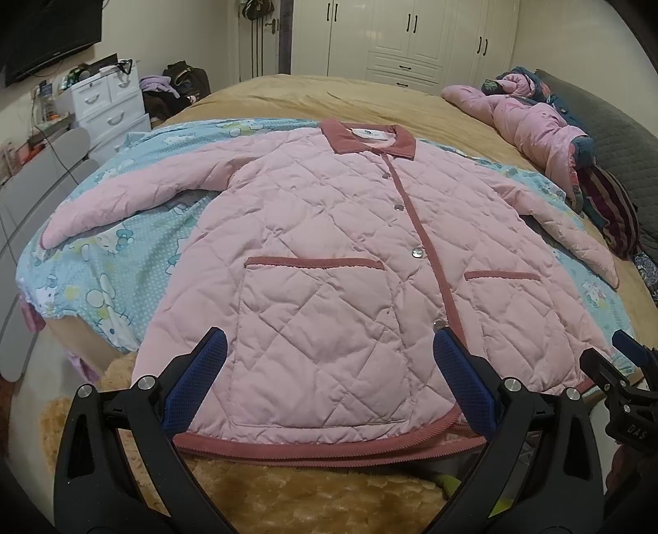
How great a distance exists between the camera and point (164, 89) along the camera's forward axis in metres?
1.18

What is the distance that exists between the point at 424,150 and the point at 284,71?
2630 millimetres

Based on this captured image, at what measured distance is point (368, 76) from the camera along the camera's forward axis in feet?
7.01

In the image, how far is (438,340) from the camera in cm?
10.6

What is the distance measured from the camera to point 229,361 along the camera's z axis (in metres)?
0.19

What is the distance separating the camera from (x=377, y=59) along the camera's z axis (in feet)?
6.47

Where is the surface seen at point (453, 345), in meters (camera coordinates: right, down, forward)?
(0.052, 0.034, 0.092)

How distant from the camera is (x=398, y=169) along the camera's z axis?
0.46 meters

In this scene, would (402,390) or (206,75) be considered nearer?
(402,390)

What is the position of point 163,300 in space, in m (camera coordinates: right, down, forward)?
(-0.165, 0.039, 0.212)

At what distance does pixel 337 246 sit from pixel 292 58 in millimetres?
2800

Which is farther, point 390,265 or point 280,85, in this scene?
point 280,85

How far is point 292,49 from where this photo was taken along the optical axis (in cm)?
195.1

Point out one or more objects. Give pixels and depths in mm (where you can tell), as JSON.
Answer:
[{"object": "pink quilted jacket", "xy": [329, 255], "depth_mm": 272}, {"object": "tan bedspread", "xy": [329, 95]}]

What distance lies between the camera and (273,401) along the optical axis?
6.82 inches

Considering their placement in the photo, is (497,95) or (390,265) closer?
(390,265)

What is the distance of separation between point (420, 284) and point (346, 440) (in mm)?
170

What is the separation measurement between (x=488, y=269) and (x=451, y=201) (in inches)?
6.31
